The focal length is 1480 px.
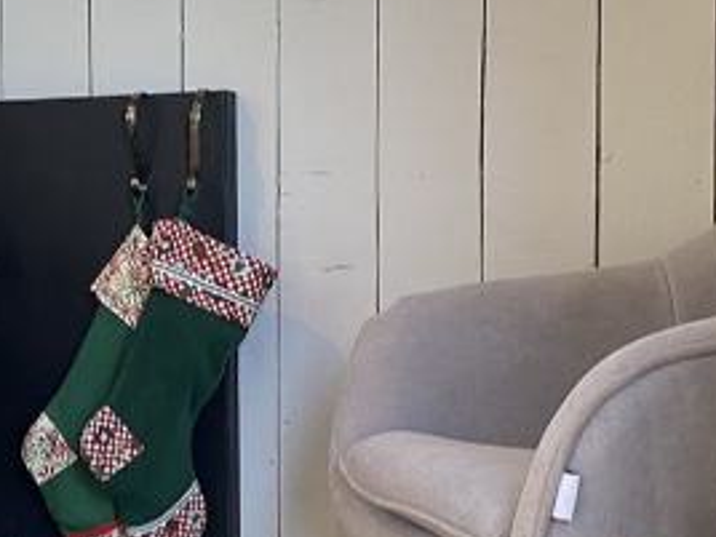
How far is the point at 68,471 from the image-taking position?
254 cm

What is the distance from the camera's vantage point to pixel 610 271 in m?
2.23

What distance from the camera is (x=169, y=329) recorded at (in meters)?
2.46

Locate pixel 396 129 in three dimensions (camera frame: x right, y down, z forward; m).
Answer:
(0.06, -0.24, 2.54)

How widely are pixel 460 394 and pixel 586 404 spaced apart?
0.60 meters

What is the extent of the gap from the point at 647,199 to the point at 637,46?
24cm

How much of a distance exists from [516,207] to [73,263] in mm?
782

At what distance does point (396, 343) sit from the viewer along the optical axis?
2.06 m

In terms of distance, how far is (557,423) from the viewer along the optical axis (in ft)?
4.90

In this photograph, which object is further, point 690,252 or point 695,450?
point 690,252

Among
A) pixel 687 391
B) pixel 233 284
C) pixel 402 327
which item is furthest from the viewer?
pixel 233 284

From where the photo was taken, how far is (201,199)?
257cm

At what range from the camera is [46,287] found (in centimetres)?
264

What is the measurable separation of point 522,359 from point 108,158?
886 mm

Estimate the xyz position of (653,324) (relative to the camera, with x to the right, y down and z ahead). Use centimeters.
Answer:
(42, 8, 220)

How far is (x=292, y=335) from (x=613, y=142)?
0.63 m

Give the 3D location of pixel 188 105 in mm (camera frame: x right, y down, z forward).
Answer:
(-295, -283, 2562)

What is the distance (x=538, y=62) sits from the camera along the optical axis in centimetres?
248

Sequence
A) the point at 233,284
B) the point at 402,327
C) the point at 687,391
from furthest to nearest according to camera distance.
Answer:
1. the point at 233,284
2. the point at 402,327
3. the point at 687,391

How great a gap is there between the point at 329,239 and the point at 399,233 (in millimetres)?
124

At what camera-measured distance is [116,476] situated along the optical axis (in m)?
2.47

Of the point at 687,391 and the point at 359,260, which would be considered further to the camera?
the point at 359,260
